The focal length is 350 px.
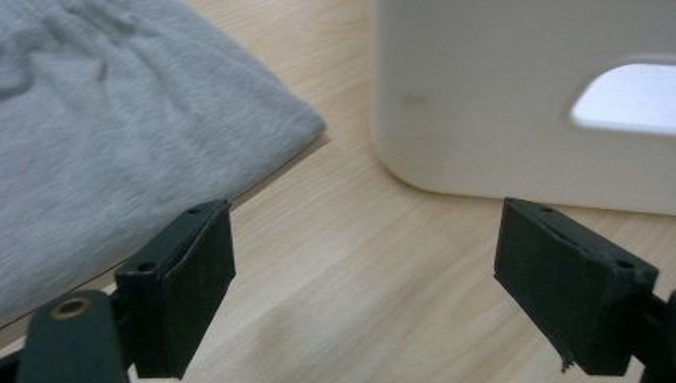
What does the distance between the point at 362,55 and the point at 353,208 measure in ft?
0.373

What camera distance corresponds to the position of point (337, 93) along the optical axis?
19.3cm

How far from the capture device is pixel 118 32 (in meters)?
0.200

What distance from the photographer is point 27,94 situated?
0.558 ft

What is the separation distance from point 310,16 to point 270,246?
18.0cm

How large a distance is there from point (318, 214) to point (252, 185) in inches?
1.29

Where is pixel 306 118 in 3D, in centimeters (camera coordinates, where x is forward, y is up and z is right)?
(16.9, 3.5, -1.4)

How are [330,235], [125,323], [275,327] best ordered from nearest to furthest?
[125,323]
[275,327]
[330,235]

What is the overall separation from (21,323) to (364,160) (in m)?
0.145

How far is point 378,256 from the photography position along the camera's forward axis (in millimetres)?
137

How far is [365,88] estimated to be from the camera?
0.641 feet

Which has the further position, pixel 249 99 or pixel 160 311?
pixel 249 99

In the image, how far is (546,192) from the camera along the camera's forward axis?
5.89 inches

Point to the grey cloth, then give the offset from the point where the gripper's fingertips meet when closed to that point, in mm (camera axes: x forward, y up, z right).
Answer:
(120,136), offset (44, 32, -109)

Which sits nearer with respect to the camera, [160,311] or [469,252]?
[160,311]

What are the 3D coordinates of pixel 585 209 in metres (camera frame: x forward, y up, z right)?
(0.153, -0.009, 0.112)

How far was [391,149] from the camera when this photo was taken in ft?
0.509

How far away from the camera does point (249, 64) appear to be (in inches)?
7.68
